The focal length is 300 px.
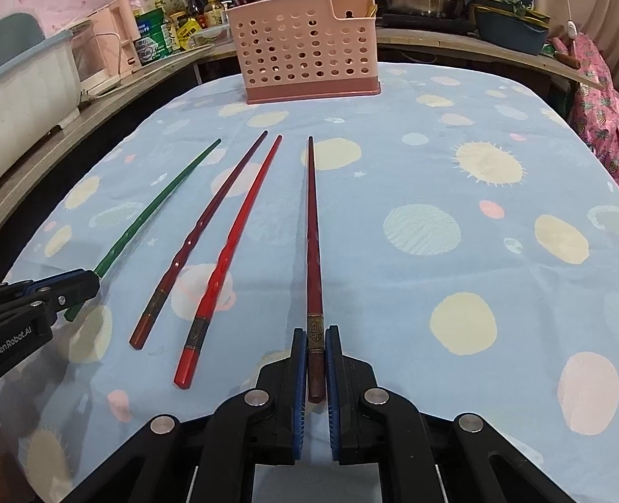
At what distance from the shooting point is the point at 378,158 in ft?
0.79

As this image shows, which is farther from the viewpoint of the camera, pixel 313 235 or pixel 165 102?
pixel 165 102

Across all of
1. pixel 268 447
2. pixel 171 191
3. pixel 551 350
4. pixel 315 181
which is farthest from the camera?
pixel 171 191

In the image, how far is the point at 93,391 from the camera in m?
0.13

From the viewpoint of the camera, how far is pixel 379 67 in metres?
0.45

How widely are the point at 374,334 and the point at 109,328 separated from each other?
165mm

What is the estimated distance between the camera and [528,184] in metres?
0.20

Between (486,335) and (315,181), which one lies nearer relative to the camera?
(486,335)

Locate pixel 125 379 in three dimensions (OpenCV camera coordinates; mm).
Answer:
(-105, 71, 139)

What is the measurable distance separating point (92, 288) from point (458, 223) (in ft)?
0.80

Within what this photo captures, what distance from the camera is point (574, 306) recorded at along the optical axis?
12.3 cm

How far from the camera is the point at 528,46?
20.51 inches

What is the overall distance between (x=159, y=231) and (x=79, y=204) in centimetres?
18.1

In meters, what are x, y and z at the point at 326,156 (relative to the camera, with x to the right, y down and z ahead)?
(0.014, -0.081, 0.251)

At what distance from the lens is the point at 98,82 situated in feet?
1.70

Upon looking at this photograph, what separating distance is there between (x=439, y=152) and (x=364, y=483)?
0.25 metres

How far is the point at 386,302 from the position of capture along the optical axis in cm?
15.1

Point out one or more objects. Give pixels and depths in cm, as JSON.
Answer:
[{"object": "dark maroon chopstick", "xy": [312, 227], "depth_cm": 18.8}]
